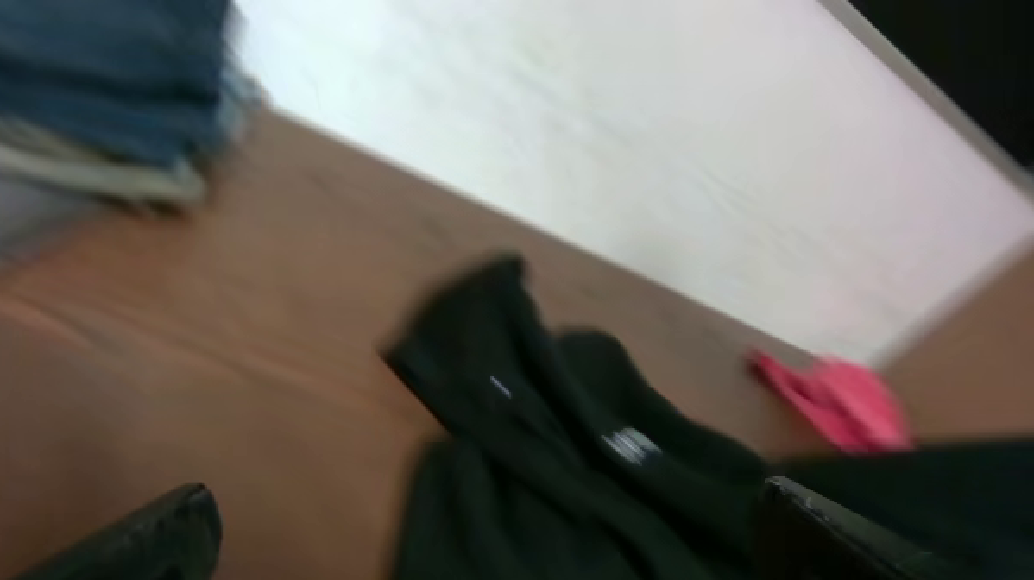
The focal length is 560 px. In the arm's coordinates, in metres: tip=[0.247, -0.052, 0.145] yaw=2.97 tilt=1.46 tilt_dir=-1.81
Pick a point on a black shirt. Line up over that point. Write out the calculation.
Black shirt: at (570, 466)
Spot straight below the gripper: below the picture
Gap right in the picture ≈ 0.146 m
Gap up in the picture ≈ 0.175 m
Picture right, in the arm's axes = (cos(yaw), sin(yaw)) = (cos(2.97), sin(2.97)) = (-0.985, 0.171)
Picture up, in the arm's axes = (-sin(yaw), cos(yaw)) = (-0.171, -0.985)
Move = gap right · picture right + gap up · picture up = 0.146 · (-0.985, 0.171) + 0.175 · (-0.171, -0.985) = (-0.174, -0.147) m
Goal = tip + move = (0.247, -0.052) + (-0.174, -0.147) = (0.073, -0.199) m
Length of the move = √((-0.174)² + (-0.147)²) = 0.228 m
Lined up to begin with (within 0.02 m)? 0.228 ≥ 0.02, so no
